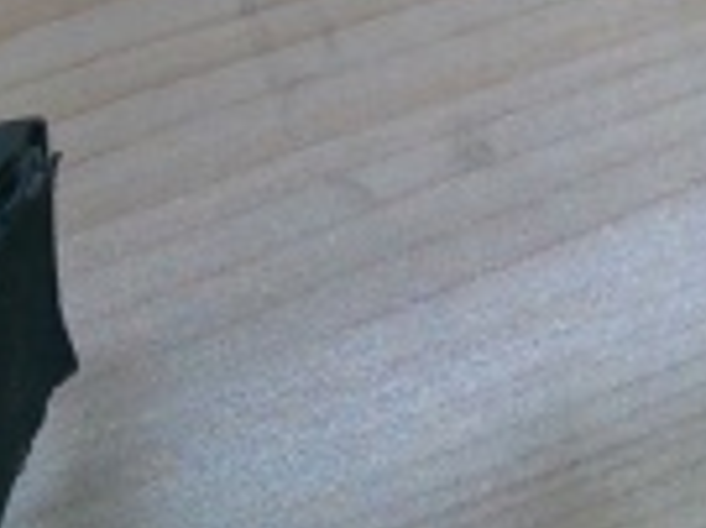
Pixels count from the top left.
<question>depth from camera for point (x=133, y=514)
(Unit: centimetres)</question>
<answer>12.8</answer>
<question>Guess how far point (x=661, y=394) is from the lens. (Unit: centimetres)</question>
<answer>13.8</answer>
<question>How distant is point (x=447, y=54) from point (x=264, y=232)? (Unit: centimetres)</question>
<answer>3.6</answer>
<question>Tell which is farther away: point (x=290, y=520) or point (x=447, y=54).</question>
<answer>point (x=447, y=54)</answer>
<question>Between point (x=133, y=514) and point (x=661, y=394), what's the distance? (Unit: centimetres)</question>
<answer>6.3</answer>
<question>Estimate depth: point (x=473, y=326). (Unit: centimetres)</question>
<answer>13.9</answer>
<question>What's the range from the camera to point (x=149, y=60)? (Unit: centimetres)</question>
<answer>14.8</answer>
<question>Report the point-to-point distance between point (x=473, y=326) and point (x=290, y=520). (Unit: centimetres)</question>
<answer>3.1</answer>
